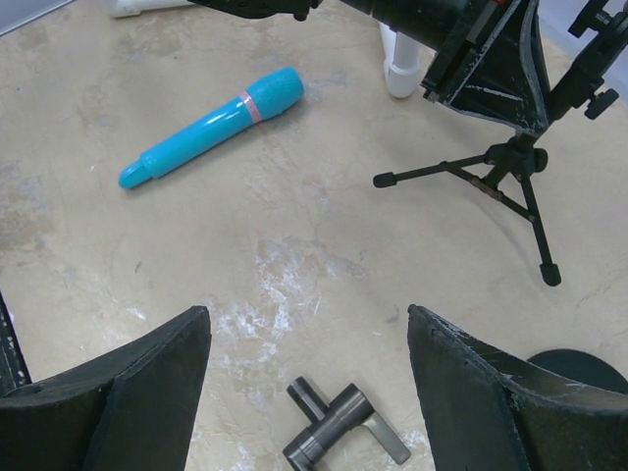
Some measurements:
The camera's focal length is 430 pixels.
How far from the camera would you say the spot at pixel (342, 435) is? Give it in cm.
~36.0 cm
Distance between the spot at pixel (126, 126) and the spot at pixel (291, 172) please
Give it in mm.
~221 mm
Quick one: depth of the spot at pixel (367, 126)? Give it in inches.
~19.7 in
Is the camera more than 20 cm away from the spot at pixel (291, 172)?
yes
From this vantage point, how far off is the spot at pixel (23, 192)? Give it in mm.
~500 mm
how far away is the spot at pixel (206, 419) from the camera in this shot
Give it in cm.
~39.0 cm
